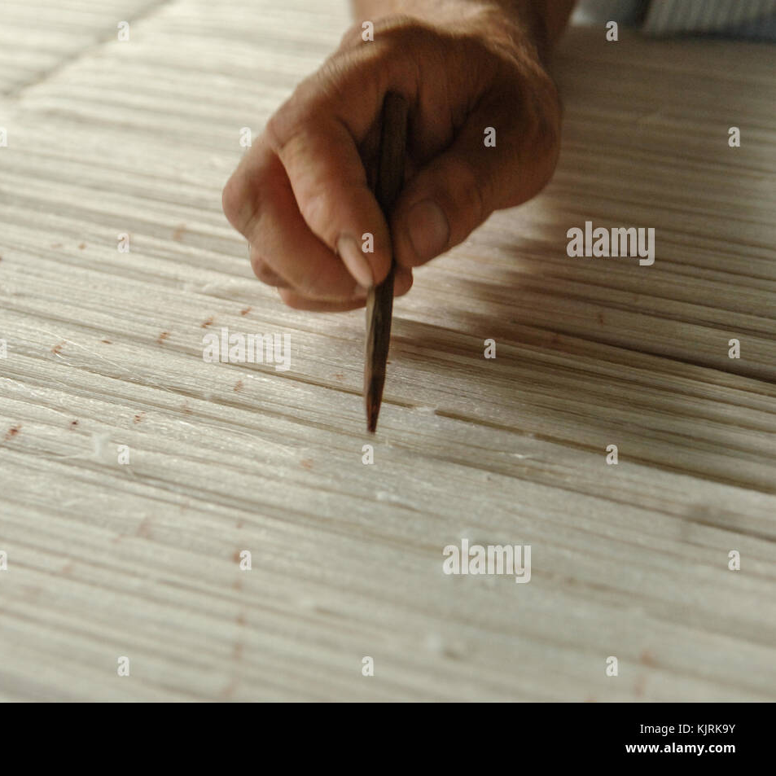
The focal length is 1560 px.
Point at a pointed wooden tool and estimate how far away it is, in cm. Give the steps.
Location: (383, 289)
Edge pixels: (370, 432), (396, 95)
Apparent size = √((396 - 370)² + (432 - 95)²) = 338 px
True size ≈ 11.5 cm
Distance from the camera = focal length · true size / apparent size = 1560 · 11.5 / 338 = 53.1 cm
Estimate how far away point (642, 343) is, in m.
0.557
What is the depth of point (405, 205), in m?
0.527
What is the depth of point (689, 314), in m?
0.573
